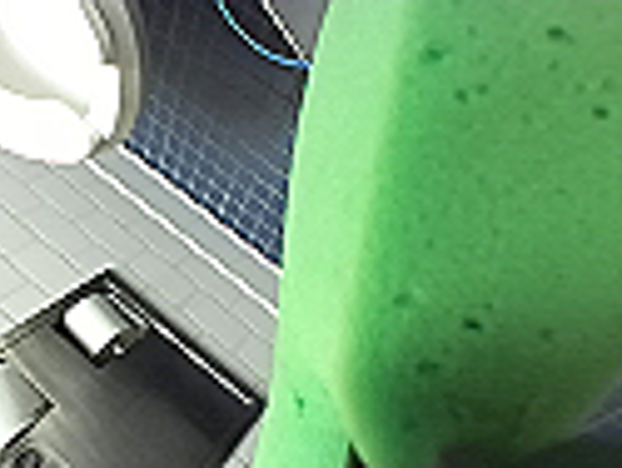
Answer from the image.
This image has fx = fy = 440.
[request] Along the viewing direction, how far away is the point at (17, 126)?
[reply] 65.3 cm, roughly.
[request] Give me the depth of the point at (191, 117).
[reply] That's 105.8 cm.
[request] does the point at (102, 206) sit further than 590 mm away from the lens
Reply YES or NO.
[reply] YES
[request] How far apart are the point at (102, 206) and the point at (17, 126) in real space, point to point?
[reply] Looks like 45.5 cm.
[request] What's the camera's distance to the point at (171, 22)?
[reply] Roughly 96.7 cm from the viewpoint.
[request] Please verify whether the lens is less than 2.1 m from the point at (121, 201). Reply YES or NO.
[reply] YES
